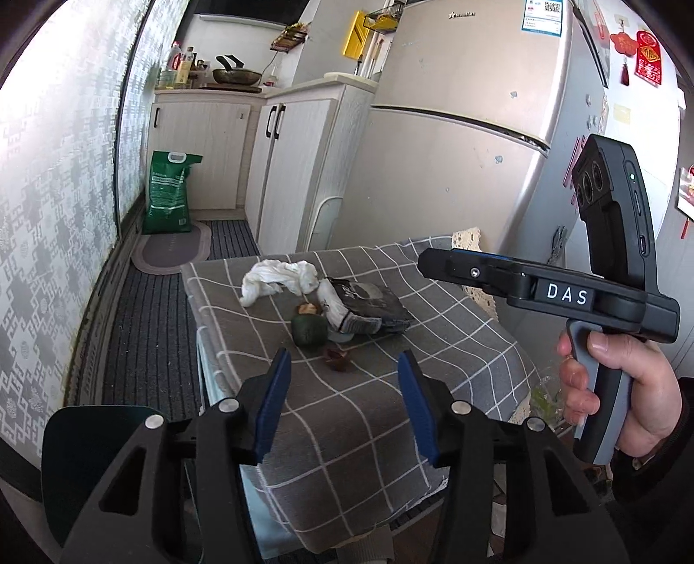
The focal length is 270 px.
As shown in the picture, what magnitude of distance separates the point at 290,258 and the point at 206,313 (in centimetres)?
11.8

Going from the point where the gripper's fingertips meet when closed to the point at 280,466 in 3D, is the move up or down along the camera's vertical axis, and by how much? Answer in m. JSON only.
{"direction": "down", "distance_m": 0.050}

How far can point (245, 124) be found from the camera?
1084 mm

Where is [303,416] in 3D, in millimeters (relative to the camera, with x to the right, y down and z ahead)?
(-21, 67, 126)

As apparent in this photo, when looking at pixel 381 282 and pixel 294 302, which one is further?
pixel 381 282

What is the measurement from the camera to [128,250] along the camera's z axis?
809 mm

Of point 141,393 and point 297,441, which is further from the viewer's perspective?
point 141,393

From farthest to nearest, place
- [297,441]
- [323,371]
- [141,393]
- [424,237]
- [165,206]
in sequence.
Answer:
[165,206] > [141,393] > [424,237] > [323,371] > [297,441]

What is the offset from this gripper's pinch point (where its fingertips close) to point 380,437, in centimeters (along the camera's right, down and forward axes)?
(2.1, 5.0, 0.4)

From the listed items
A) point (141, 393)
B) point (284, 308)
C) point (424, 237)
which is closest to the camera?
point (284, 308)

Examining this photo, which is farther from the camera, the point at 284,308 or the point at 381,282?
the point at 381,282

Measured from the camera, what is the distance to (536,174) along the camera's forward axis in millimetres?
238

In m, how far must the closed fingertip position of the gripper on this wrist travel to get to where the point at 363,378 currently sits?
0.046

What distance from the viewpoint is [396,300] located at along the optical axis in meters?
0.228

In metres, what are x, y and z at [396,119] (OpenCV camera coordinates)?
(0.095, -0.308, 0.413)

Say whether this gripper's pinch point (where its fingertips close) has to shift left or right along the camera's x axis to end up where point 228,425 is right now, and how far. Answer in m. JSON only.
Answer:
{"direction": "left", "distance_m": 0.034}

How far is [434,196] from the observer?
1.205 ft

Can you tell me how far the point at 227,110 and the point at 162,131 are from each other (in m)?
0.340

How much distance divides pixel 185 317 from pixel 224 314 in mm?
697

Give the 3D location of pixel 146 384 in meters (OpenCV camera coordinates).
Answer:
(-0.489, 0.238, 0.494)

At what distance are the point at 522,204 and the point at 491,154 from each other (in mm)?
76

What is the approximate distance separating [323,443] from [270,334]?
0.285ft

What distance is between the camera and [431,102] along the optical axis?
339mm

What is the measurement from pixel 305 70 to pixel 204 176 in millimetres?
761

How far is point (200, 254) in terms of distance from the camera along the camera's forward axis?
100.9 cm

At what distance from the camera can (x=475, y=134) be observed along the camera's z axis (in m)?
0.286

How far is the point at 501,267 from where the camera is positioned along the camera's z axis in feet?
0.389
